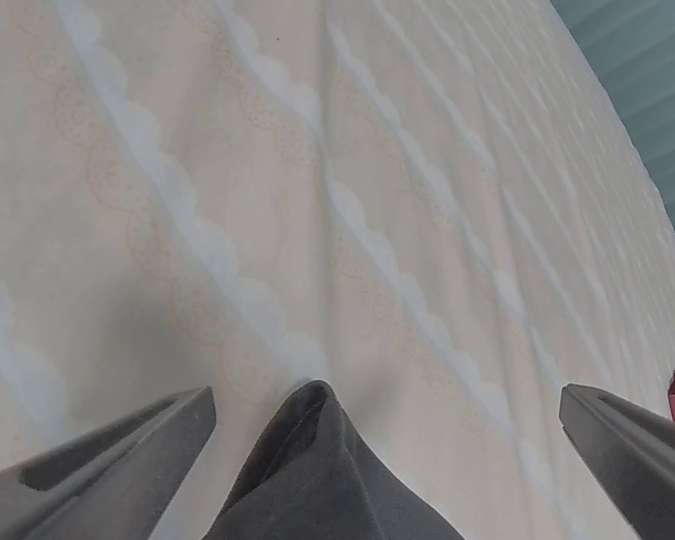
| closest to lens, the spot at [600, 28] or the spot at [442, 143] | The spot at [442, 143]. |
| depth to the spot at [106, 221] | 4.9 inches. |
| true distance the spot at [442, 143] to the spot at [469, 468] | 8.4 inches. |
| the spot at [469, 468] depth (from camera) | 7.7 inches. |
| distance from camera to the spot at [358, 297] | 7.2 inches. |
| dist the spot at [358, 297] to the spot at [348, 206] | 1.8 inches. |
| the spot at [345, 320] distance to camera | 6.9 inches. |
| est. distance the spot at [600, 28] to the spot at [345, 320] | 58.3 inches. |
